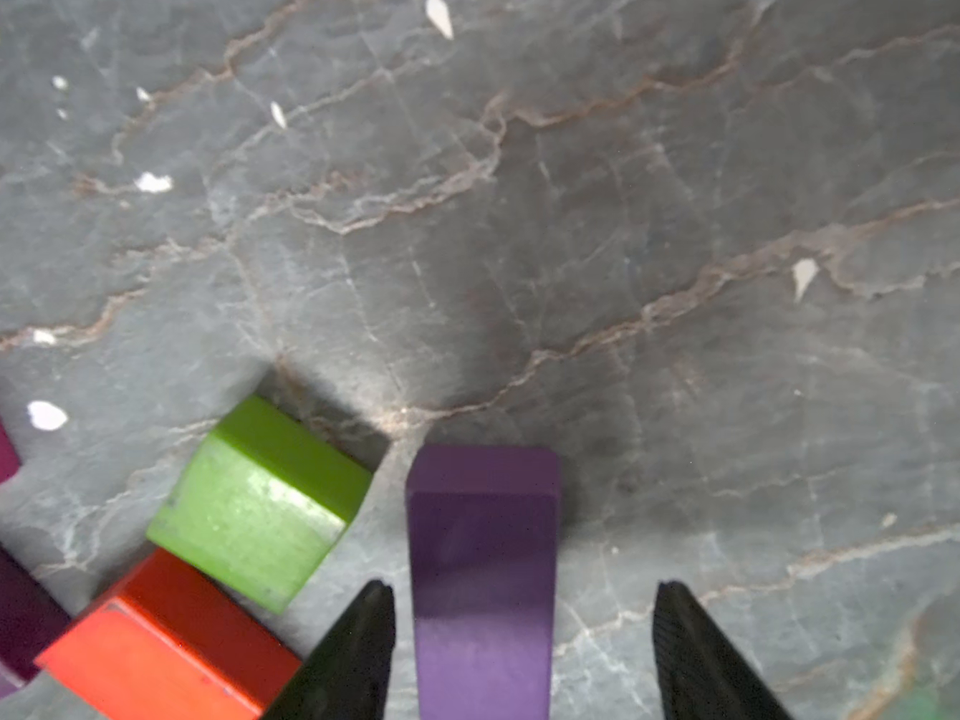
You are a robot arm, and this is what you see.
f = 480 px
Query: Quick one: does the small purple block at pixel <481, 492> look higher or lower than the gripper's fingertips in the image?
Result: In the image, the small purple block at pixel <481, 492> appears higher than the gripper's fingertips.
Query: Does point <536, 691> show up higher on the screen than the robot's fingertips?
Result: No.
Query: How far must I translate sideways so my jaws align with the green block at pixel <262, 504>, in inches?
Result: 2.0in left, more or less.
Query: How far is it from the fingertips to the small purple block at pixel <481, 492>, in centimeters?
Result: About 2.7cm straight-line.
